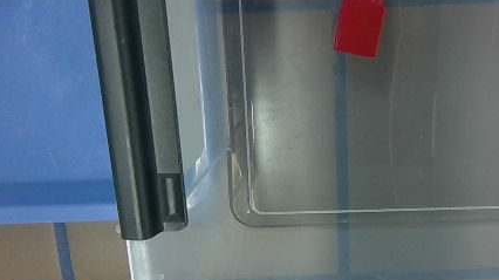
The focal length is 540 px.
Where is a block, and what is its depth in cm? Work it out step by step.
Location: (362, 11)
Edges: (339, 9), (384, 18)
Apparent size = √((384 − 339)² + (18 − 9)²) = 46 px
Physical size ≈ 3.2 cm
Distance from the camera = focal length × physical size ÷ apparent size = 540 × 3.2 ÷ 46 = 37.6 cm
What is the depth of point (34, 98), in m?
0.424
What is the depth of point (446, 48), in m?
0.421
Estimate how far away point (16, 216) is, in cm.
42.1
